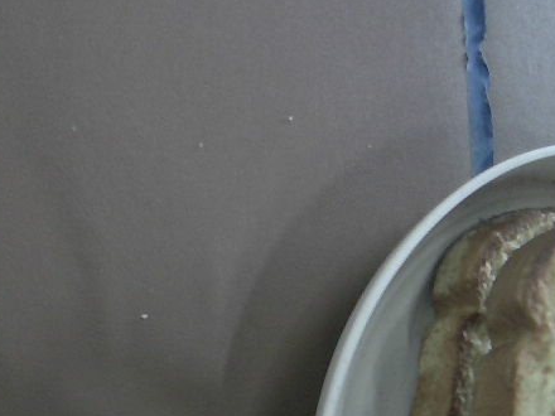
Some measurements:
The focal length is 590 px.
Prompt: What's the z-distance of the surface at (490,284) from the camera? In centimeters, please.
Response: 16.9 centimeters

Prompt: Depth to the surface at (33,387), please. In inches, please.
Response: 5.8 inches

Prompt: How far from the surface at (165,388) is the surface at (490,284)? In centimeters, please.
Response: 9.6 centimeters

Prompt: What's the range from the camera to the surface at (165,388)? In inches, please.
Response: 6.3 inches

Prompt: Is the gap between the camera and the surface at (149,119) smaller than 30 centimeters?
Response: yes

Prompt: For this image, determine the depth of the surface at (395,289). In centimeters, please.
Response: 17.1 centimeters

